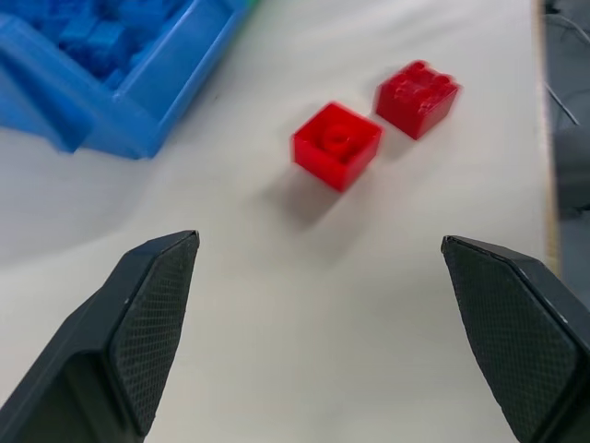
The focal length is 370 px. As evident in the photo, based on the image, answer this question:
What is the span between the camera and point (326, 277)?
0.17m

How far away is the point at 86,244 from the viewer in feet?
0.60

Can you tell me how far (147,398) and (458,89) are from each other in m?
0.19

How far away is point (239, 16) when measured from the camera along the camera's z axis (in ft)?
0.69

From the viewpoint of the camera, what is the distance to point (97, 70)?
8.09 inches

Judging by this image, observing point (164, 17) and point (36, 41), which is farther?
point (164, 17)

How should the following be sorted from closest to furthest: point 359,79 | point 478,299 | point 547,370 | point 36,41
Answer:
1. point 547,370
2. point 478,299
3. point 36,41
4. point 359,79

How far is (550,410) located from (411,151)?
161 millimetres

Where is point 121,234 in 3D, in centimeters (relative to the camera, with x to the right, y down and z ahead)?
(-8.8, 0.6, 18.4)

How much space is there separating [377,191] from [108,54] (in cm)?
16.7

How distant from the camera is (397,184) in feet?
0.63

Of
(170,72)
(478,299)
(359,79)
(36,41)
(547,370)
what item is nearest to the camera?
(547,370)

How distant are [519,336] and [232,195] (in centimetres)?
15.1

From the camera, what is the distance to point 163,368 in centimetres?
7.6

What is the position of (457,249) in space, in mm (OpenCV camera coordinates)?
(43, 7, 95)

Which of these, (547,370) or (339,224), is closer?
(547,370)

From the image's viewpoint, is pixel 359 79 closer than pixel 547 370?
No

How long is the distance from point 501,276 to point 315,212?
118mm

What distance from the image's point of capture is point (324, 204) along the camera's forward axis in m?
0.19

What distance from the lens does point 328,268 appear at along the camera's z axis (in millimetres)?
172

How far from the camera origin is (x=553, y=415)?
61 mm

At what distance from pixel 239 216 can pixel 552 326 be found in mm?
147

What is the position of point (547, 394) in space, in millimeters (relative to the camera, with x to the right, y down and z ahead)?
(44, 30, 62)
